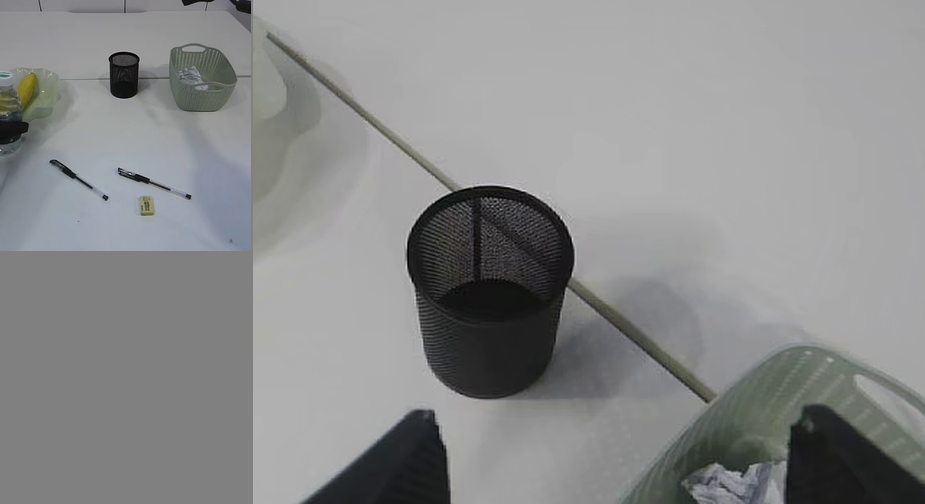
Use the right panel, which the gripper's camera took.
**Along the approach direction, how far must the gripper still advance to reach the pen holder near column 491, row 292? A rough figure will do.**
Approx. 30 cm

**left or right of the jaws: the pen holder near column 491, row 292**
Left

